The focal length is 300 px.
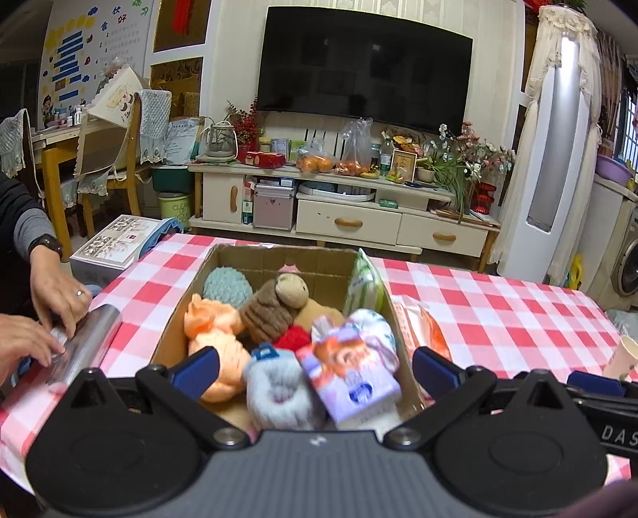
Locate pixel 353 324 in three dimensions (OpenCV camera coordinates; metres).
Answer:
(0.029, 0.037, 0.240)

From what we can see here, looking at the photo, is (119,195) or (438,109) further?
(119,195)

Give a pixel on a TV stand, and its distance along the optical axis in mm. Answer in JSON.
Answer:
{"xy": [325, 214], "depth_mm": 1372}

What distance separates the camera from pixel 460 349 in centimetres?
38.1

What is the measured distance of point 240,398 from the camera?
270 mm

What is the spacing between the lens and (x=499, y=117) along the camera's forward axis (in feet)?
4.157

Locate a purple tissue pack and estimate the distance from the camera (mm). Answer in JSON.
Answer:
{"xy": [347, 375], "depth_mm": 177}

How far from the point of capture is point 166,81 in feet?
4.399

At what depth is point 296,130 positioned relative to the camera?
144.1 centimetres

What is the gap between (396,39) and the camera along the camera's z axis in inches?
43.60

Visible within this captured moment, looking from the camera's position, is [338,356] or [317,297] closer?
[338,356]

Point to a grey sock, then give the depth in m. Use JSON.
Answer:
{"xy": [279, 395], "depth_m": 0.205}

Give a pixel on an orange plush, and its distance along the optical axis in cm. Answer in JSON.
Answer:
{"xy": [213, 327], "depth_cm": 25.7}

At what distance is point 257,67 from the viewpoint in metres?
1.271

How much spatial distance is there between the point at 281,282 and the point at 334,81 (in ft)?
4.596

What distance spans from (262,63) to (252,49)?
0.131 m

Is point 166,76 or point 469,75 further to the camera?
point 166,76

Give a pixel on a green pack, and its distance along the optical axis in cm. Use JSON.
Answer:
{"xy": [361, 285], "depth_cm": 28.6}

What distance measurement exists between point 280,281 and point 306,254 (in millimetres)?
94

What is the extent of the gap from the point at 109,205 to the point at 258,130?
109.9 centimetres

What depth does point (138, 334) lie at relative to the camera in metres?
0.330

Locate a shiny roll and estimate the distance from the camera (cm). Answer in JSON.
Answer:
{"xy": [86, 339], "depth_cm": 26.8}

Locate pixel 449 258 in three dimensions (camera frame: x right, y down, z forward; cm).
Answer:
(70.8, -11.4, 149.1)
